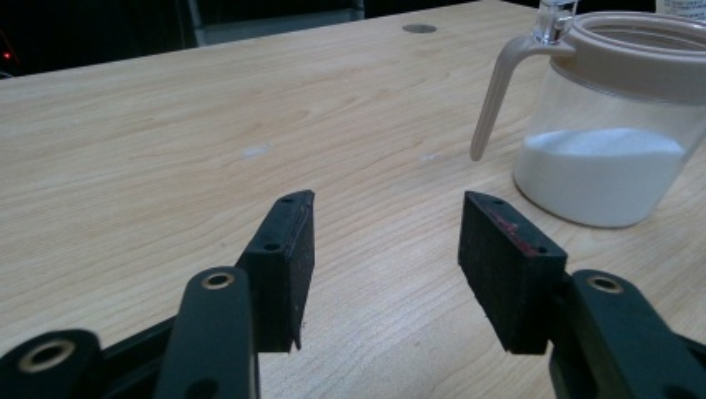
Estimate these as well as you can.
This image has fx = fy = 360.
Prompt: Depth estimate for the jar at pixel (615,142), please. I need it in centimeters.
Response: Looks like 17.0 cm.

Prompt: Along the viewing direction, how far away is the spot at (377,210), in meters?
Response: 0.212 m or so.

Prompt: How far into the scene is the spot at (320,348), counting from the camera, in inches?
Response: Approximately 5.8 in.

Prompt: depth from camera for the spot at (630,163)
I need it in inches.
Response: 6.8 in or so.

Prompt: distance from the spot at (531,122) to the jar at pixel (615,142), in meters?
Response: I get 0.048 m.

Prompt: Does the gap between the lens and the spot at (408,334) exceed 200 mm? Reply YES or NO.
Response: NO

